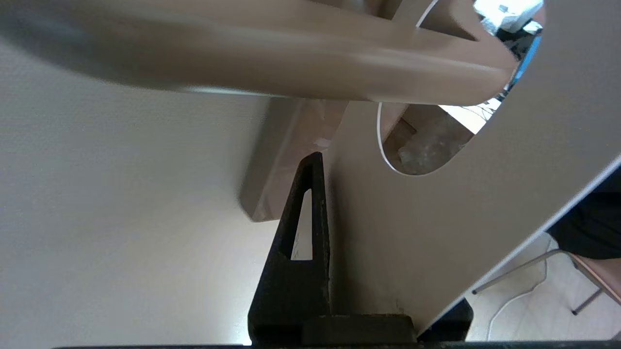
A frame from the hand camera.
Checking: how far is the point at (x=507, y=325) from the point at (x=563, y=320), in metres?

Looks like 0.40 m.

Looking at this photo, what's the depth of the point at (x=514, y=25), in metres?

I'd estimate 1.04 m.

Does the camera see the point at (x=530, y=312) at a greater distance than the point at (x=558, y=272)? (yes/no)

no

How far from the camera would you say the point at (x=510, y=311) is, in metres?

1.45 m or so.

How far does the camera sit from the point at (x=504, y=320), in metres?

The depth is 1.41 m.

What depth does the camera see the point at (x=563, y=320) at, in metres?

It's about 1.55 m away.

